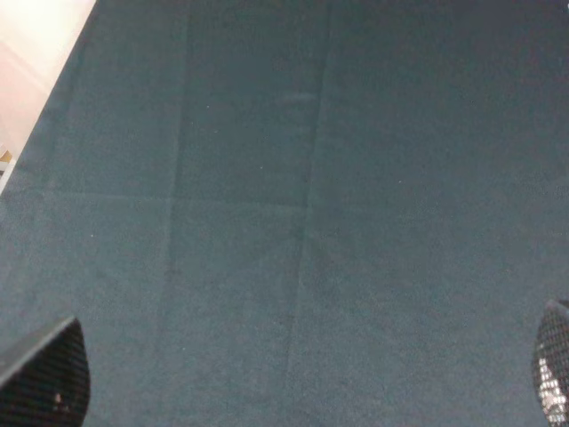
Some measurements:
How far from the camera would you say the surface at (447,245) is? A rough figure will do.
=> It's about 390mm away.
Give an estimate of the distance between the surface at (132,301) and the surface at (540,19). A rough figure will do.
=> That's roughly 446mm.
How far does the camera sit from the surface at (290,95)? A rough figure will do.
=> That's 468mm.
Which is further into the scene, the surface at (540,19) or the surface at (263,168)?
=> That would be the surface at (540,19).
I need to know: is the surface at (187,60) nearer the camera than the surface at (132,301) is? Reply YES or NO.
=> NO
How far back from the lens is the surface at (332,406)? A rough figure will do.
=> Approximately 334mm.
